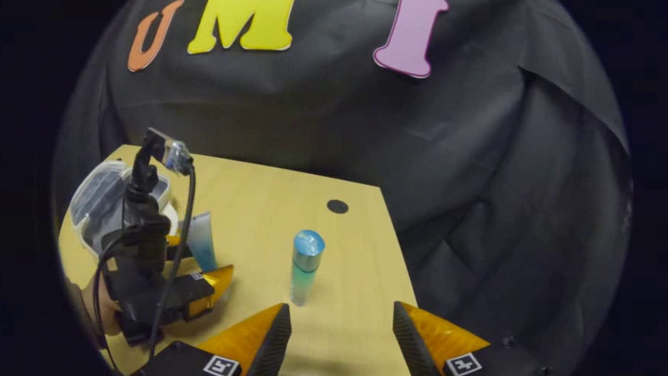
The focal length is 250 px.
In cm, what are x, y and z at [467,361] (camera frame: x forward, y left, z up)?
(5.6, -5.1, -7.6)

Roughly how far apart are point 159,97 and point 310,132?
55.2 centimetres

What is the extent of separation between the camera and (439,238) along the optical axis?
0.87 meters

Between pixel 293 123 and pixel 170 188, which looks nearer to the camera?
pixel 170 188

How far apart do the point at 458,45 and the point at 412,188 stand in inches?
20.83

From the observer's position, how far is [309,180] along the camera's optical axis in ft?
2.22

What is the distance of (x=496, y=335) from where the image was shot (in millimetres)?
548

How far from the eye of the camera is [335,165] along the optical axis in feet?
2.27

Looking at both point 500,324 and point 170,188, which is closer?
point 170,188

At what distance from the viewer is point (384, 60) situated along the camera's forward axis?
49.6cm

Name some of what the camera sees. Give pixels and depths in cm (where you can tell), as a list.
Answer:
- tube (202, 241): 28.2 cm
- bottle (305, 266): 26.4 cm
- suitcase (102, 200)

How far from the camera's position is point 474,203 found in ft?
2.53

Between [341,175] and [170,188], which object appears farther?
[341,175]

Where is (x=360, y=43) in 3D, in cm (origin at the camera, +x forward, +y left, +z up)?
(48.0, -5.9, 40.5)

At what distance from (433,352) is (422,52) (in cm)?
65.1

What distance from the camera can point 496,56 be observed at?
486mm

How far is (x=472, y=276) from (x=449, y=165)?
48.8 cm

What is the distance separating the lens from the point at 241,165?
677 mm
